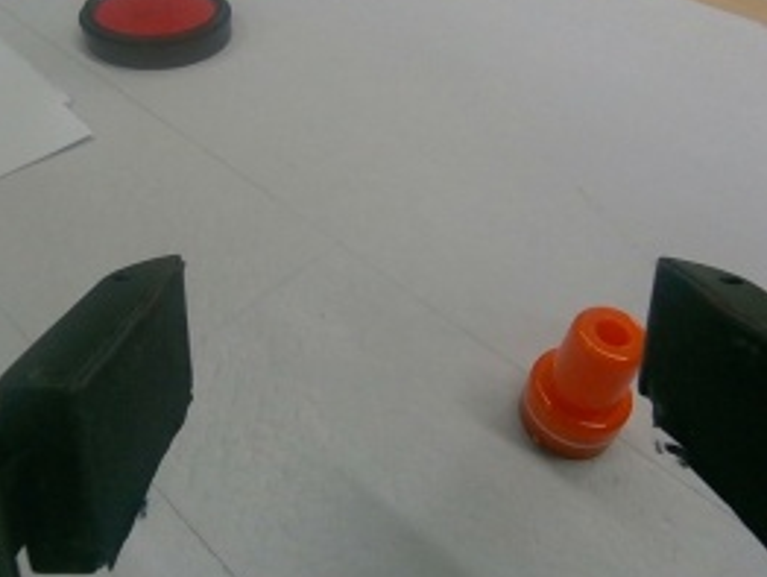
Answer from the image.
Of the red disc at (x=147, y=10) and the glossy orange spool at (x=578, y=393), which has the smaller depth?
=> the glossy orange spool
